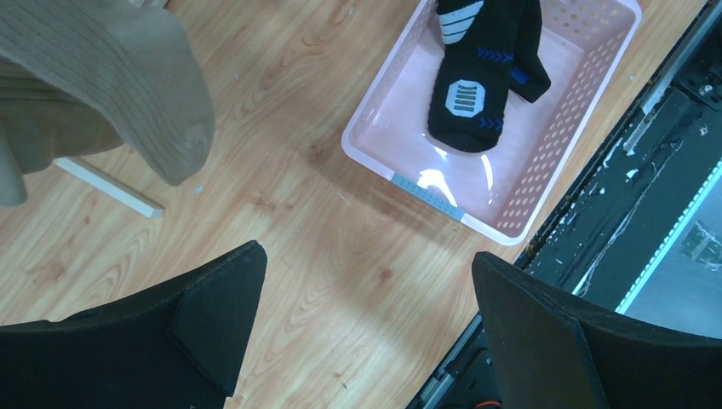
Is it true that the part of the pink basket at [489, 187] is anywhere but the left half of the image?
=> yes
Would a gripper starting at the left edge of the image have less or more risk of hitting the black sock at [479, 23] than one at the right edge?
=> less
